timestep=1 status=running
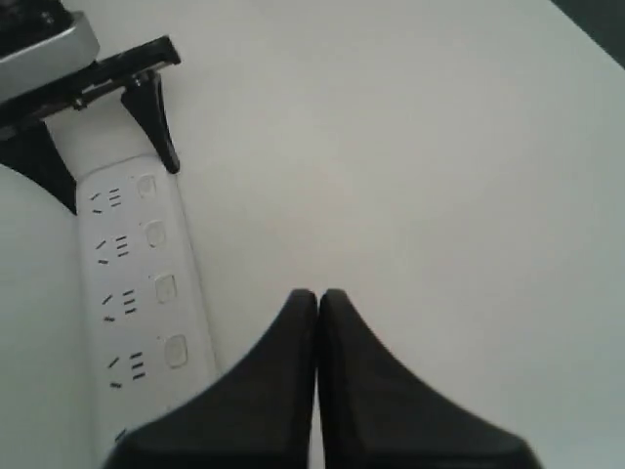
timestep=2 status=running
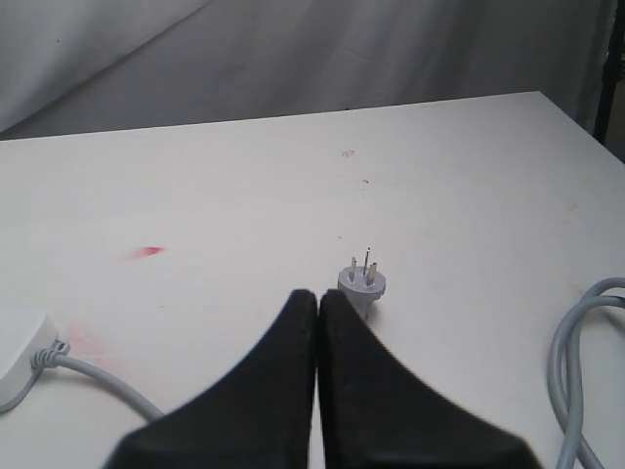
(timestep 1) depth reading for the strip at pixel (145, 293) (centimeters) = 32.3
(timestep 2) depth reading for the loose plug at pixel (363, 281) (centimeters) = 35.9
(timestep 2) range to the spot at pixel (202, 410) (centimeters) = 6.4
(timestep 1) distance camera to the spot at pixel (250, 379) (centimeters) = 7.5
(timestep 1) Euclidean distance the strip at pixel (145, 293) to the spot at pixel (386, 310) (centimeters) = 16.2
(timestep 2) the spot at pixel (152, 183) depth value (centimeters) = 55.4
